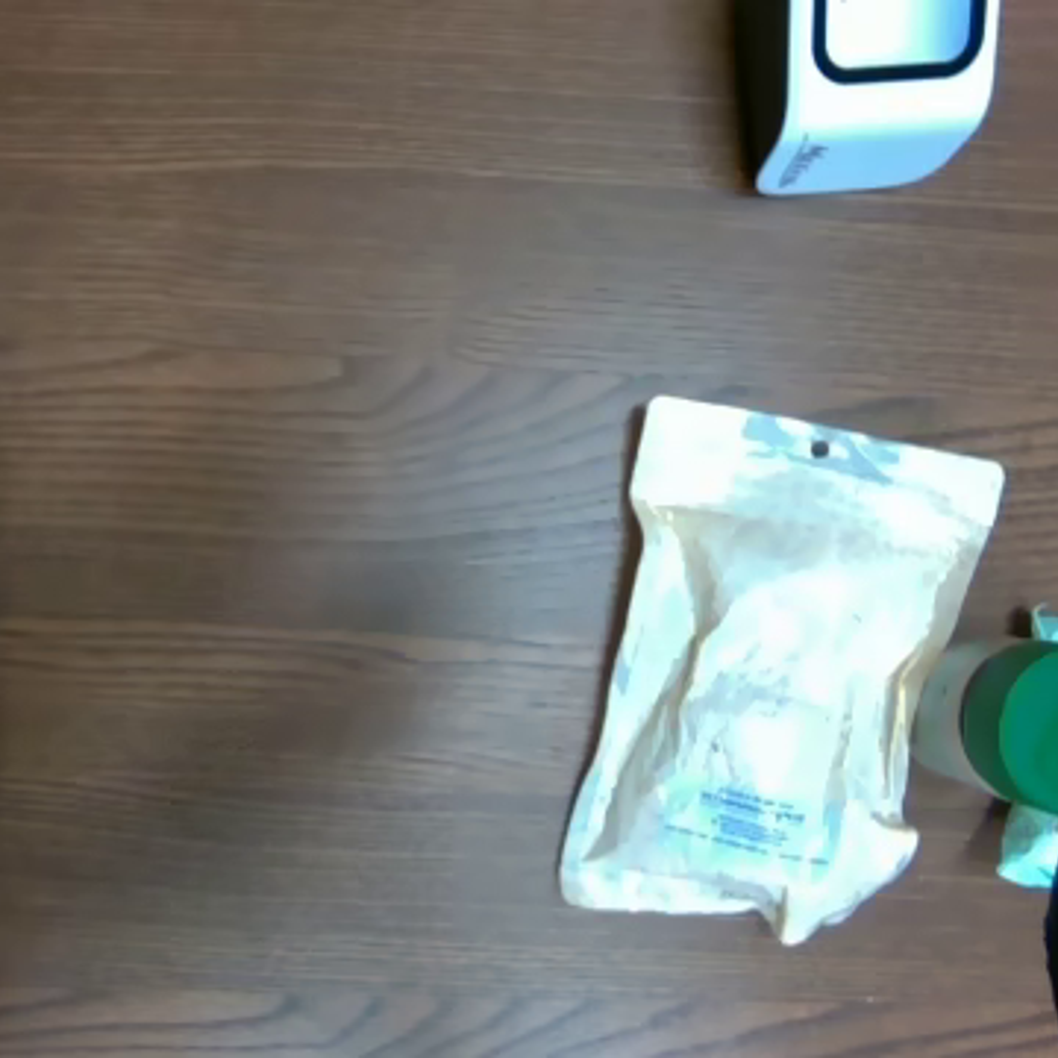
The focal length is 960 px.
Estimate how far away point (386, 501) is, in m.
0.430
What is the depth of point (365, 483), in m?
0.430
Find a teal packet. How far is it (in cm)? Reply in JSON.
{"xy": [1030, 836], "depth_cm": 42.0}
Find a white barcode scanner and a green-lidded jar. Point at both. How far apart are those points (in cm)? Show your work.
White barcode scanner: at (868, 72), depth: about 38.4 cm
Green-lidded jar: at (1035, 709), depth: about 36.0 cm
Offset in the image plane: about 26.0 cm
Depth offset = 38.4 - 36.0 = 2.4 cm
Straight-line distance = sqrt(offset in the image plane^2 + depth offset^2) = sqrt(26.0^2 + 2.4^2) = 26.1 cm
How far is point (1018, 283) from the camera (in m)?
0.454
